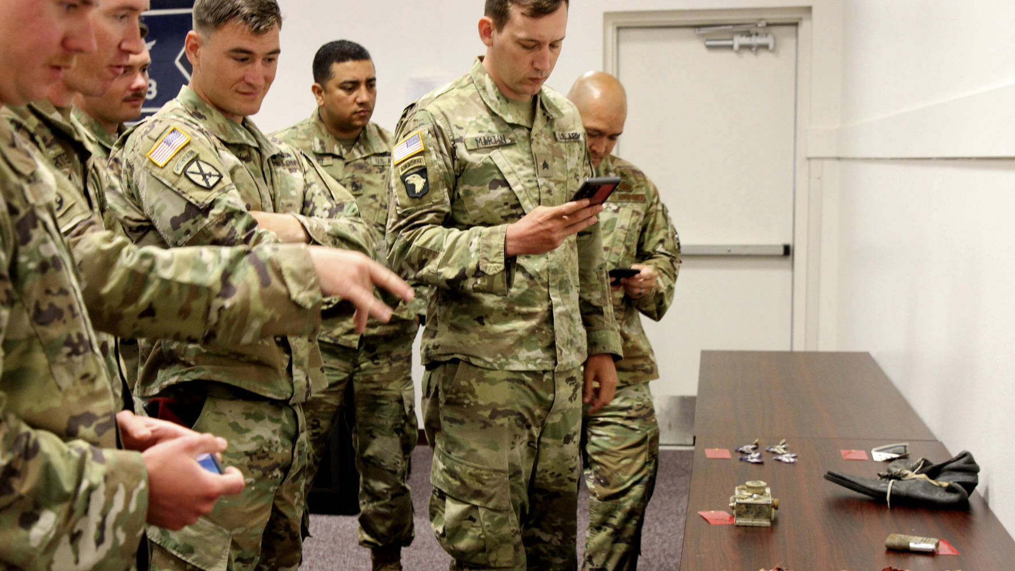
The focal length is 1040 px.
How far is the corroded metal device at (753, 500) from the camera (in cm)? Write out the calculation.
Endpoints: (729, 503), (778, 503)
Real size ≈ 8.9 cm
Size in the image = 778 - 729 = 49 px
Distance = focal length · real size / size in the image = 1040 · 8.9 / 49 = 188.9 cm
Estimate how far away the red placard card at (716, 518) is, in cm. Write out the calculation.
Endpoints: (701, 517), (734, 517)
Real size ≈ 6.1 cm
Size in the image = 734 - 701 = 33 px
Distance = focal length · real size / size in the image = 1040 · 6.1 / 33 = 192.2 cm
